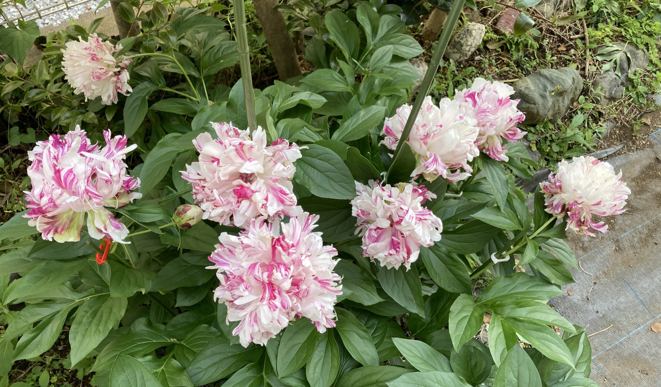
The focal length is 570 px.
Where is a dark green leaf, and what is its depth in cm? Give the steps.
Location: (518, 289)
Edges: (480, 294), (564, 292)
Apparent size = √((564 − 480)² + (294 − 292)²) = 84 px
Physical size ≈ 11.0 cm
Depth = focal length × physical size ÷ apparent size = 570 × 11.0 ÷ 84 = 74.6 cm
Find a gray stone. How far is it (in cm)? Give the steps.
Location: (547, 93)
Edges: (518, 107), (581, 78)
Apparent size = √((581 − 518)² + (107 − 78)²) = 69 px
Physical size ≈ 16.6 cm
Depth = focal length × physical size ÷ apparent size = 570 × 16.6 ÷ 69 = 137.1 cm
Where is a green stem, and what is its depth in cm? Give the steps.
Location: (512, 249)
Edges: (471, 276), (556, 216)
Apparent size = √((556 − 471)² + (276 − 216)²) = 104 px
Physical size ≈ 14.5 cm
Depth = focal length × physical size ÷ apparent size = 570 × 14.5 ÷ 104 = 79.5 cm
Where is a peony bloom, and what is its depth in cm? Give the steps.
Location: (276, 277)
Edges: (214, 294), (336, 261)
Apparent size = √((336 − 214)² + (294 − 261)²) = 126 px
Physical size ≈ 12.3 cm
Depth = focal length × physical size ÷ apparent size = 570 × 12.3 ÷ 126 = 55.6 cm
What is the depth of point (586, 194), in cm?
67.2
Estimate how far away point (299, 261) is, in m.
0.55
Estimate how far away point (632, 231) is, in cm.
131.2
